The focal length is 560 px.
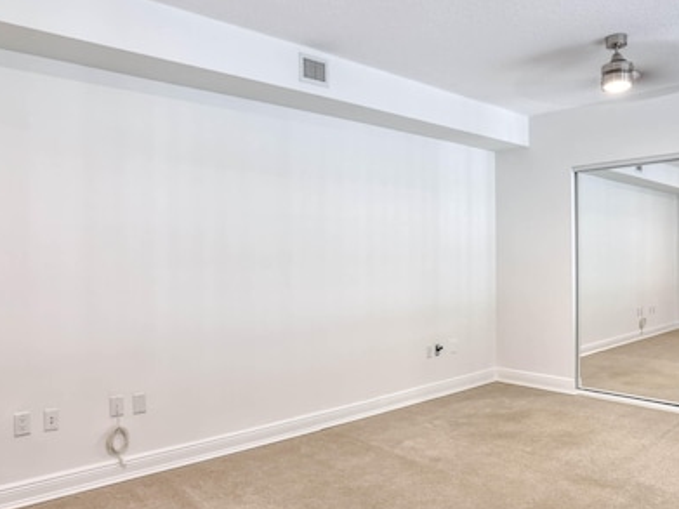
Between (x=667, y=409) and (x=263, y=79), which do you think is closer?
(x=263, y=79)

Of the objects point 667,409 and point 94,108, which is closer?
point 94,108

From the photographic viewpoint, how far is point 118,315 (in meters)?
3.32

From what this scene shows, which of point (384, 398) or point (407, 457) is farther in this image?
point (384, 398)

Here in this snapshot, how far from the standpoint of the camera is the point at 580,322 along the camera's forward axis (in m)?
5.07

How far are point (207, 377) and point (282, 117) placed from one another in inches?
73.7

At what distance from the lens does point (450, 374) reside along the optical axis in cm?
516

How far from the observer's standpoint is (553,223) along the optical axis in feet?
16.9

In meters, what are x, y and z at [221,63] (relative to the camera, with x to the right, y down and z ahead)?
(-0.68, -1.11, 3.29)

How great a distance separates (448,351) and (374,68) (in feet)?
8.63

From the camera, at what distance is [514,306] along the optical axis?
545cm

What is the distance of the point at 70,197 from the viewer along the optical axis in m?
3.17

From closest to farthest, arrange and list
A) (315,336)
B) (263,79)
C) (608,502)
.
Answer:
(608,502) → (263,79) → (315,336)

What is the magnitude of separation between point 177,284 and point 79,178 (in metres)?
0.83

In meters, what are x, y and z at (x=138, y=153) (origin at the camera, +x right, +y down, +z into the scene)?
(-1.20, -0.60, 3.39)

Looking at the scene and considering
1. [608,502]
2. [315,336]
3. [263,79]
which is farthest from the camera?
[315,336]

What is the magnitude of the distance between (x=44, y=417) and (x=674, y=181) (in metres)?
4.75

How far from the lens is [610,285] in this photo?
202 inches

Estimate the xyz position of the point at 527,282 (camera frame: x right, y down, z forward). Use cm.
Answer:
(184, 27, 535)

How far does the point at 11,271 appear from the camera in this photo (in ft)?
9.82

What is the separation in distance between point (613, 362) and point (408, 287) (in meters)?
2.10

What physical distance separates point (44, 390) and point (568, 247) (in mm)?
4264

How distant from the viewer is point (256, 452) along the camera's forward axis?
3.69m
